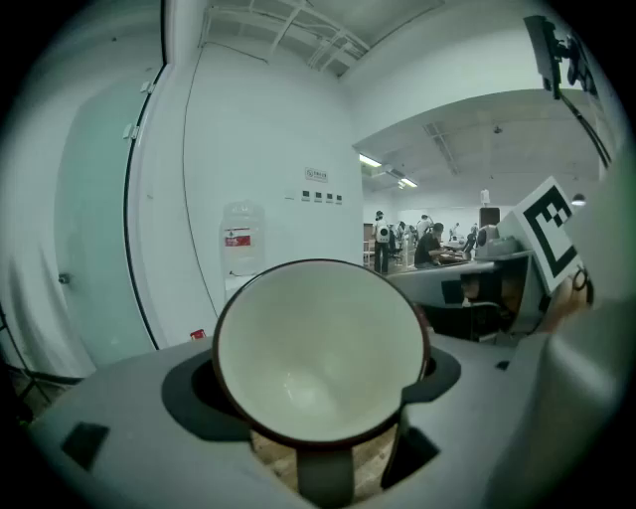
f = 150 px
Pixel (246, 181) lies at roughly 95.5 cm from the camera.
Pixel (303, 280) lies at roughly 9.2 cm from the camera.
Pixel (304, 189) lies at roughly 125.1 cm from the camera.
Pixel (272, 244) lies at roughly 114.6 cm from the camera.
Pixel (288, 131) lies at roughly 107.4 cm from the camera.
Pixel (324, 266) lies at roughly 9.5 cm from the camera.
